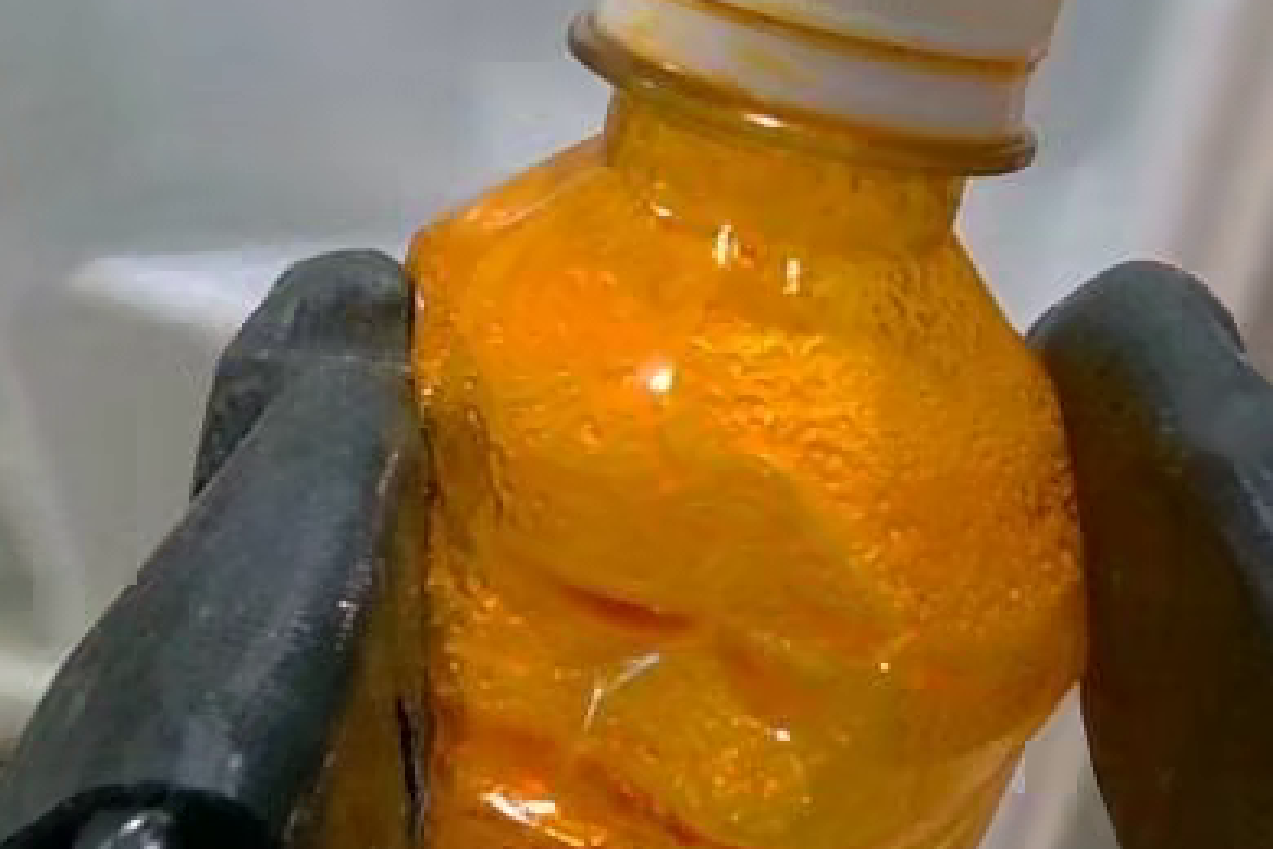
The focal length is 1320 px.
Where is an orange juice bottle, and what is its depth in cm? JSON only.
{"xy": [758, 543], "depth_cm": 7.4}
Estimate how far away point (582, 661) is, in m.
0.078
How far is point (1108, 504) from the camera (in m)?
0.083
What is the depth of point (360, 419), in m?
0.075
